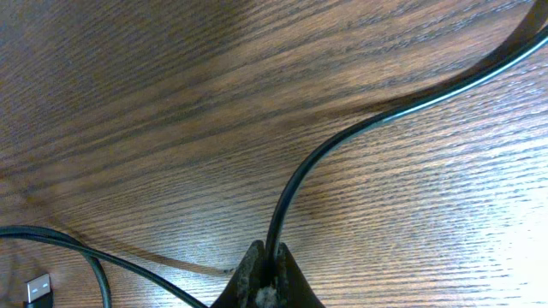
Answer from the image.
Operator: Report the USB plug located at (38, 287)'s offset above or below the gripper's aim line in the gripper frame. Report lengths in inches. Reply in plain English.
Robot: According to the wrist camera, the USB plug located at (38, 287) sits relative to the claw's center line at 3.2 in down.
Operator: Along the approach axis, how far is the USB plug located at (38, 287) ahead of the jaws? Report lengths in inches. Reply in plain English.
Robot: Depth-wise, along the approach, the USB plug located at (38, 287) lies in front of the fingers by 2.1 in.
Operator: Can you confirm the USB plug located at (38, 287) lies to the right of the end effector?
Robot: no
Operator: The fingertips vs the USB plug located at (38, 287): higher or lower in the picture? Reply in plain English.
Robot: In the picture, the fingertips appear higher than the USB plug located at (38, 287).
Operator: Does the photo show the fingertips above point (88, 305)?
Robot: Yes.
